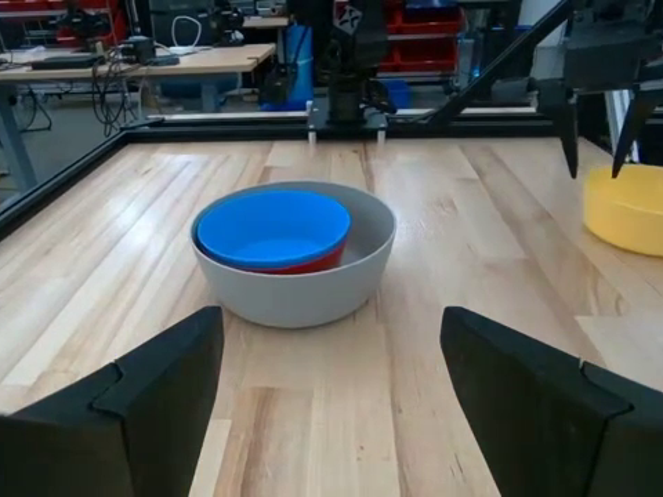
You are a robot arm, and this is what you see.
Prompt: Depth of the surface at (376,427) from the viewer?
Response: Approximately 260 millimetres.

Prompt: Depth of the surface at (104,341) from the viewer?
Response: Approximately 317 millimetres.

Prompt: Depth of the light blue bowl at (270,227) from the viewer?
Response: Approximately 401 millimetres.

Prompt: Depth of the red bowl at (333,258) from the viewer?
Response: Approximately 336 millimetres.

